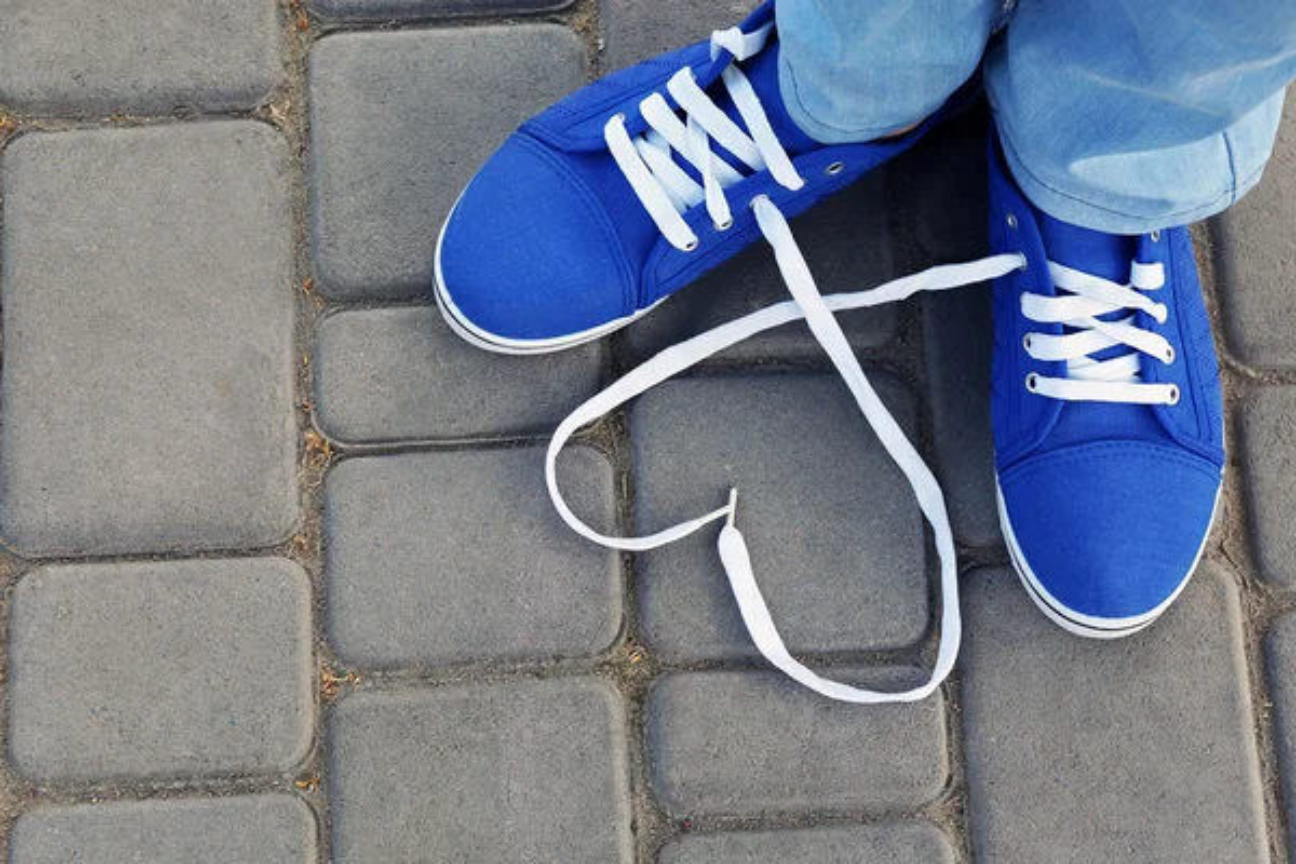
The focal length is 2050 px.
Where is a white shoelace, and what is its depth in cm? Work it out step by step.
Location: (824, 325)
Edge pixels: (610, 124), (960, 616)
Size in the image = √((960 − 610)² + (616 − 124)²) = 604 px
Actual size ≈ 23.6 cm
Depth = focal length × actual size / size in the image = 2050 × 23.6 / 604 = 80.1 cm
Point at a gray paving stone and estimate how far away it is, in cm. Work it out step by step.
Location: (160, 670)
Edge pixels: (9, 683), (309, 657)
Size in the image = √((309 − 9)² + (683 − 657)²) = 301 px
Actual size ≈ 12.0 cm
Depth = focal length × actual size / size in the image = 2050 × 12.0 / 301 = 81.7 cm
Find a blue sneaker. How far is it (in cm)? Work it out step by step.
Location: (1102, 415)
Edge pixels: (994, 143), (1124, 631)
Size in the image = √((1124 − 994)² + (631 − 143)²) = 505 px
Actual size ≈ 19.5 cm
Depth = focal length × actual size / size in the image = 2050 × 19.5 / 505 = 79.2 cm
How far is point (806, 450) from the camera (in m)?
0.829
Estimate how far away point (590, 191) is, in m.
0.808
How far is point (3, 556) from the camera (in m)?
0.822
